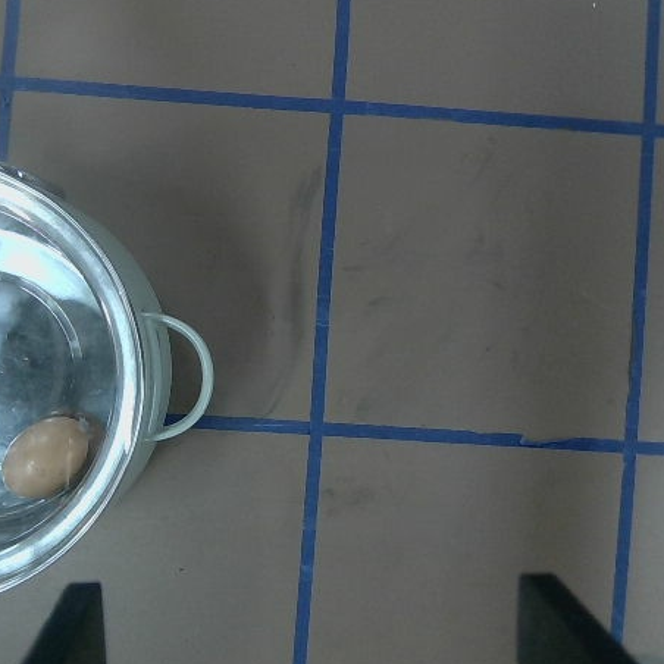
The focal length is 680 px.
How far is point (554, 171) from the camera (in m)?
0.504
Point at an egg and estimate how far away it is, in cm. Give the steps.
Position in the image: (47, 456)
Edges: (18, 494), (74, 419)
Size in pixels = √((74 − 18)² + (494 − 419)²) = 94 px
Physical size ≈ 5.5 cm
Distance from the camera = focal length × physical size / size in pixels = 680 × 5.5 / 94 = 39.8 cm
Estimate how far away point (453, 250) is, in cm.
50.2
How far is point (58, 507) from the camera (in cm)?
38.0
